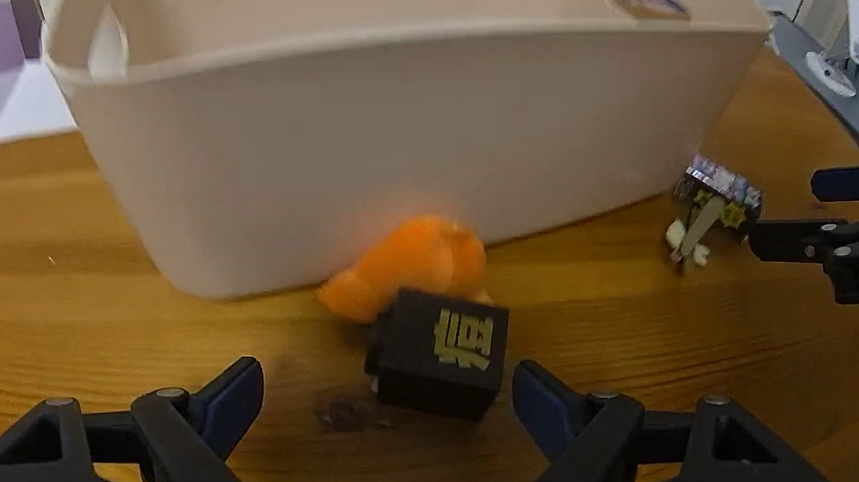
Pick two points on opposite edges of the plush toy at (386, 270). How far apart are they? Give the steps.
Real span ≈ 5.8 cm
Edges: (327, 281), (485, 254)
Span in the image = √((485 - 327)² + (281 - 254)²) = 160 px
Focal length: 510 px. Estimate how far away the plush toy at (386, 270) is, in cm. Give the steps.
Depth = focal length · real span / span in the image = 510 · 5.8 / 160 = 18.5 cm
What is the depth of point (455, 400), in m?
0.165
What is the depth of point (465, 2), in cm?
32.3
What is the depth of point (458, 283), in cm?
17.9
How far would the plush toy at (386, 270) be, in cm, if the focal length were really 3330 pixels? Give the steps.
Depth = focal length · real span / span in the image = 3330 · 5.8 / 160 = 120.7 cm
